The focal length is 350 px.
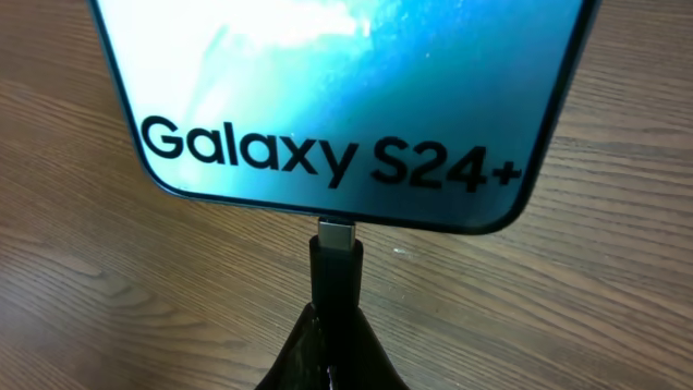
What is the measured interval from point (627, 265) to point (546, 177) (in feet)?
0.28

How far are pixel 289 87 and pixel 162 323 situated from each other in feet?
1.24

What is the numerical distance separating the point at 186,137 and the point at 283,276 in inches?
10.92

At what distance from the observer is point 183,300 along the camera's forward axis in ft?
1.15

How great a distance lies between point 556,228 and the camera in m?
0.27

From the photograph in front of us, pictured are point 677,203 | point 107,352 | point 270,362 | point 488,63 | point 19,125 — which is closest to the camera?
point 488,63

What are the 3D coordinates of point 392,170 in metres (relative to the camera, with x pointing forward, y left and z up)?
(0.062, -0.008, 0.004)

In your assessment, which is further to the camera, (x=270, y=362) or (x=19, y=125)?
(x=19, y=125)

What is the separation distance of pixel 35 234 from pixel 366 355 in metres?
0.50

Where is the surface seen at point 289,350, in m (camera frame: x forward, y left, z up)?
(0.068, 0.011, -0.030)

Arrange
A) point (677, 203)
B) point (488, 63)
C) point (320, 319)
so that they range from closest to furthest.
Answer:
point (488, 63) → point (320, 319) → point (677, 203)

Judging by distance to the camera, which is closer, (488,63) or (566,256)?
(488,63)

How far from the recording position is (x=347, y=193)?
0.07 m

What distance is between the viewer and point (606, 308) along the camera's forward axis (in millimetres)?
262

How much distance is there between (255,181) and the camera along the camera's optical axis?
0.07 m

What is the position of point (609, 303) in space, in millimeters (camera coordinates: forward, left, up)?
(262, -194, -80)

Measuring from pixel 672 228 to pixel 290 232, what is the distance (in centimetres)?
29.5

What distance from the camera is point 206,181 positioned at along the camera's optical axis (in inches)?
2.68

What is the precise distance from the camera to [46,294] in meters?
0.40

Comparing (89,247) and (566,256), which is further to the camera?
(89,247)

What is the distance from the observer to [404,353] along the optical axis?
0.30 m

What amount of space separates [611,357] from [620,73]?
212mm

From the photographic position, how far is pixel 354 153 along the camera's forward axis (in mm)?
61
